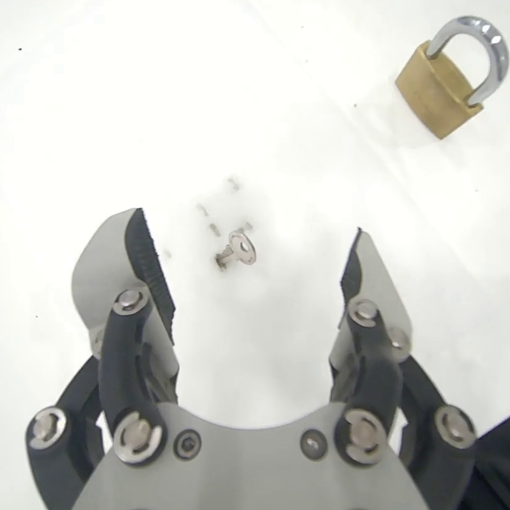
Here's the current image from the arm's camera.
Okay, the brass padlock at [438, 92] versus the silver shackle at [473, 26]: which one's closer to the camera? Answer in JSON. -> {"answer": "silver shackle"}
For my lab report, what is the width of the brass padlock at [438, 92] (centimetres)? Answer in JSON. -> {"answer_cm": 3.9}
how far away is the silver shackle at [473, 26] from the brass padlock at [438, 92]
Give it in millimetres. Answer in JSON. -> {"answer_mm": 38}
